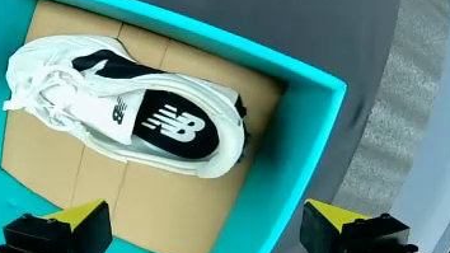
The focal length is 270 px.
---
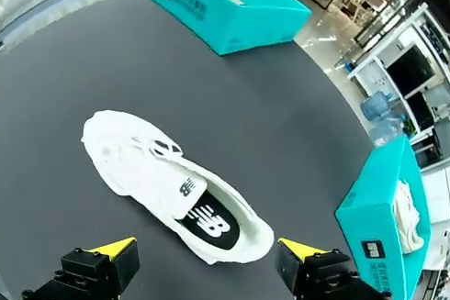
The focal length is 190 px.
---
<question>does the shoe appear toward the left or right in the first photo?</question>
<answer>Left.</answer>
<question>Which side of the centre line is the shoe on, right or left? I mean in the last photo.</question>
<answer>Left.</answer>
